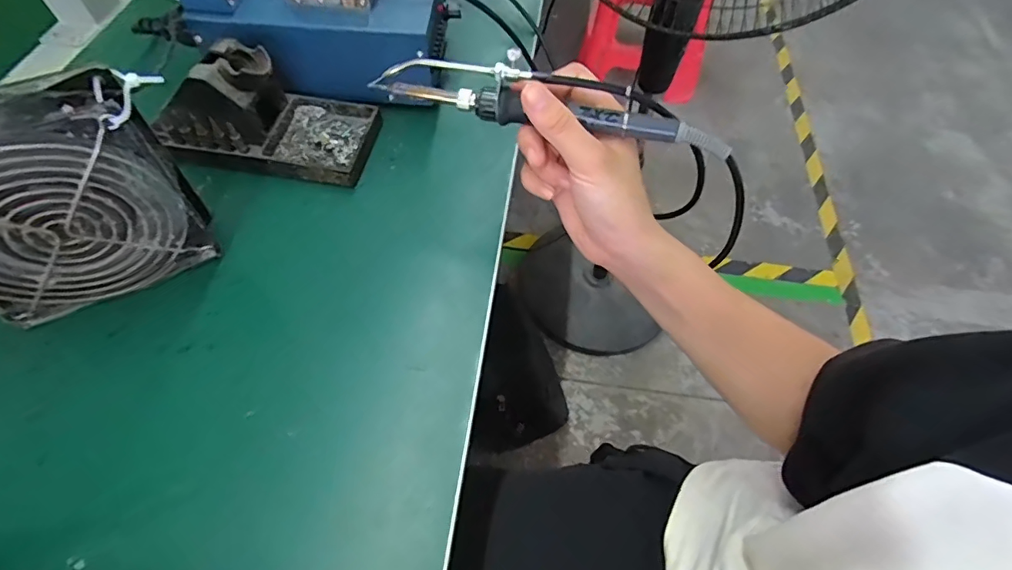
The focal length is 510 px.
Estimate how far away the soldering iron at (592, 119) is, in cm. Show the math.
Edges: (372, 80), (732, 151)
Actual size across the line of sight: about 21.2 cm
Apparent size = sqrt((732 - 372)^2 + (151 - 80)^2) = 367 px
Depth = focal length * actual size / apparent size = 510 * 21.2 / 367 = 29.5 cm
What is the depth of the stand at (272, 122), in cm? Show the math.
Edges: (182, 83), (360, 176)
Actual size across the line of sight: about 14.7 cm
Apparent size = sqrt((360 - 182)^2 + (176 - 83)^2) = 201 px
Depth = focal length * actual size / apparent size = 510 * 14.7 / 201 = 37.3 cm
